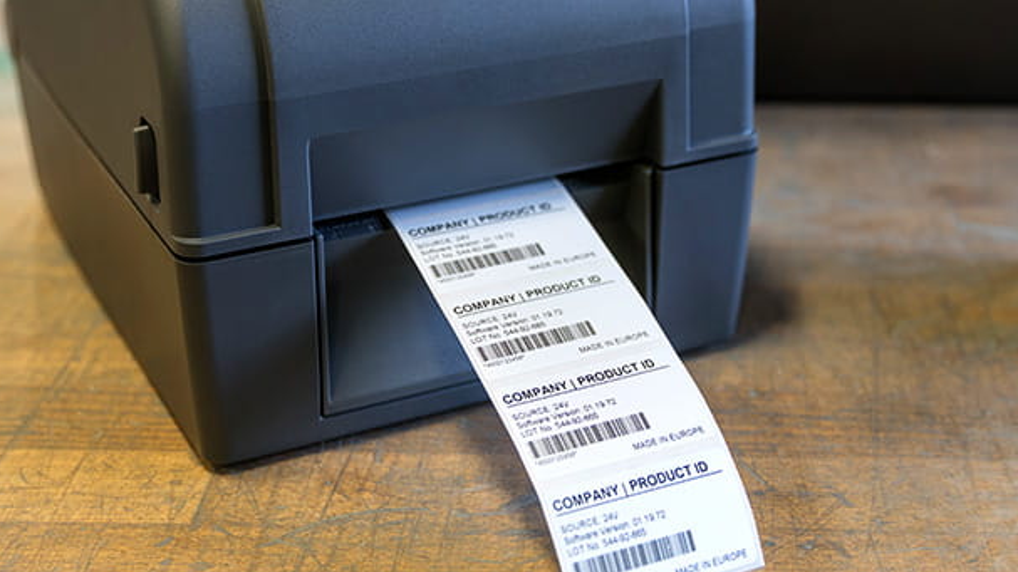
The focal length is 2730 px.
| distance from camera to the label printer at (363,56) | 885 mm |
| the spot at pixel (649,458) z-depth | 887 mm |
| straight-line distance the spot at pixel (649,458) to the label printer at (363,56) | 161 mm |
| the spot at pixel (859,453) camera depth | 928 mm |
| the spot at pixel (408,314) depth from viewpoint | 933 mm |
| camera depth of the spot at pixel (378,17) | 887 mm |
| estimated 3D distance, the spot at pixel (408,314) to the spot at pixel (859,453) | 161 mm |
